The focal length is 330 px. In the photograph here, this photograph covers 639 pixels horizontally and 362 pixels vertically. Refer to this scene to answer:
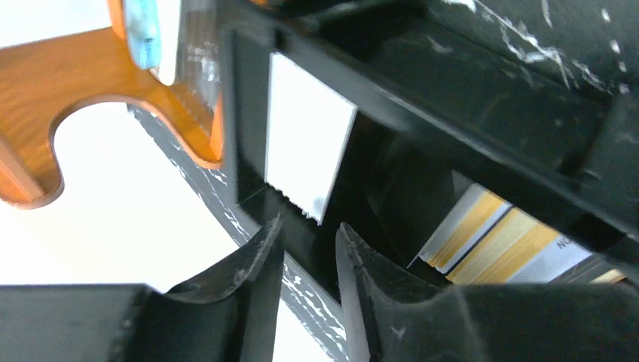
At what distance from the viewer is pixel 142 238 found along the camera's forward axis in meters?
0.47

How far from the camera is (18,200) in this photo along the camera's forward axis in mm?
227

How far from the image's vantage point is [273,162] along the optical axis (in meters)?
0.17

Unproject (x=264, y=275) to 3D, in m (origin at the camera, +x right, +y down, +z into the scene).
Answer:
(-0.014, 0.026, 0.091)

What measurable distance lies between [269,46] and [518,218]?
0.381 ft

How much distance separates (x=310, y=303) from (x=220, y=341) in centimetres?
35.6

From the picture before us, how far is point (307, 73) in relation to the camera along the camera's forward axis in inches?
3.89

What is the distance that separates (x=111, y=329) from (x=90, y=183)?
0.55 metres

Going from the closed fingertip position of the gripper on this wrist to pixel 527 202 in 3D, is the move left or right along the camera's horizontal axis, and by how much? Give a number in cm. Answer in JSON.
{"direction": "right", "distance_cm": 4.9}

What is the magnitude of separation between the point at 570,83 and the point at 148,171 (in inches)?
21.05

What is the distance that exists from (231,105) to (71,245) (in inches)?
16.85

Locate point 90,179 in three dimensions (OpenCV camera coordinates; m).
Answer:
(-0.333, -0.006, 0.480)

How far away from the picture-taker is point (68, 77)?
0.28 meters

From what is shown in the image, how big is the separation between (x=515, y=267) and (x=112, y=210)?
1.660 feet

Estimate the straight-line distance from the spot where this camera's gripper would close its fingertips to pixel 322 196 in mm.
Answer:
17

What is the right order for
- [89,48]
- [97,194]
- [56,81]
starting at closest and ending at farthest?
[56,81], [89,48], [97,194]

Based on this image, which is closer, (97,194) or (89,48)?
(89,48)

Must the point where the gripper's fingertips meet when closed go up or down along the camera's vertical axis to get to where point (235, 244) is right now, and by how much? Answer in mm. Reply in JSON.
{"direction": "down", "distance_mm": 73}

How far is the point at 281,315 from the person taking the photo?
0.47 meters

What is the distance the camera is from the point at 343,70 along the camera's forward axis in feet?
0.29

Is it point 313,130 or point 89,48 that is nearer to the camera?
point 313,130

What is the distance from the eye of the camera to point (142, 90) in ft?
1.01

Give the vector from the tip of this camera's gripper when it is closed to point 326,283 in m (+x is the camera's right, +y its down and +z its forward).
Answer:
(0.009, 0.034, 0.022)

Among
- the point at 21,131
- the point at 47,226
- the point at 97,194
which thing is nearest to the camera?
the point at 21,131

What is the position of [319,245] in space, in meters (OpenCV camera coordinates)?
(0.003, 0.034, 0.181)

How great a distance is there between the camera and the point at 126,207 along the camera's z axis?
1.577 ft

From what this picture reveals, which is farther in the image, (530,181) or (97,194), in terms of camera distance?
(97,194)
